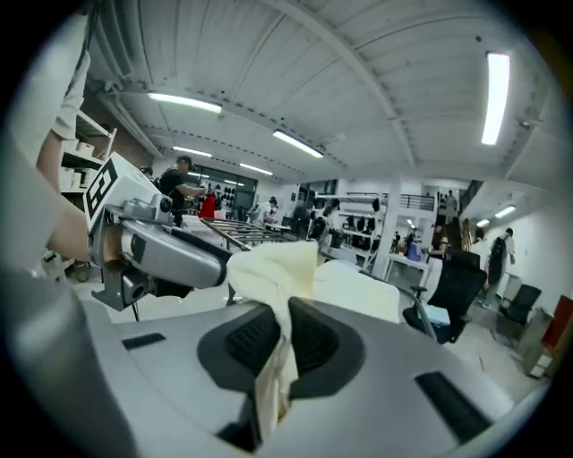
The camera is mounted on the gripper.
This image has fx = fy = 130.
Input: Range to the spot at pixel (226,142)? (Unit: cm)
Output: 340.9
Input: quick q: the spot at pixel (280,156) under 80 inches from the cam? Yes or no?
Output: No.
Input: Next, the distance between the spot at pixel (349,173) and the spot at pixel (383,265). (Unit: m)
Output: 2.775
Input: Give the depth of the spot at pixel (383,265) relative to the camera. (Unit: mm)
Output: 2698
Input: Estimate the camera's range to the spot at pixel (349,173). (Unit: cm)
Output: 369.5
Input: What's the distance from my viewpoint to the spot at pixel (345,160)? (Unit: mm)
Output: 3354
